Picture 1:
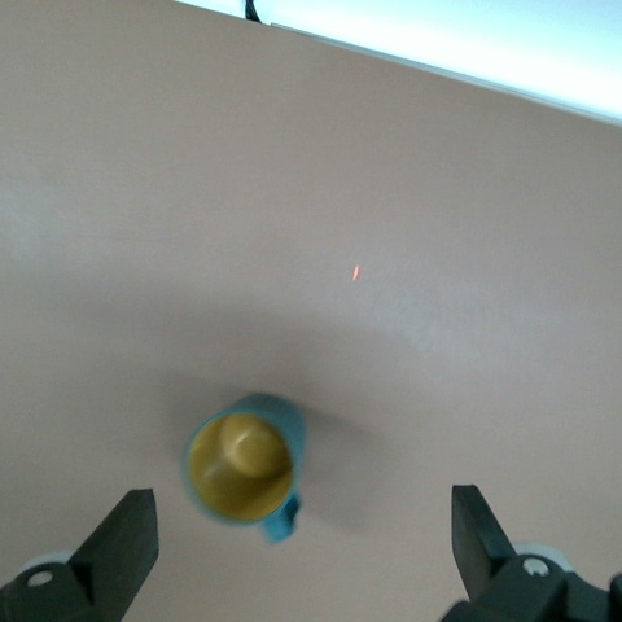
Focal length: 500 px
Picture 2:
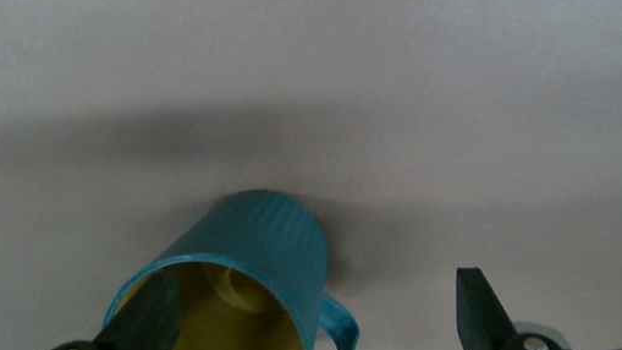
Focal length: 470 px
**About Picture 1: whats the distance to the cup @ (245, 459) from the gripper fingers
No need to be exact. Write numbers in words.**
twelve inches

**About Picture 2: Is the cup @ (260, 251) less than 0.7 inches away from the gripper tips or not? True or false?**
false

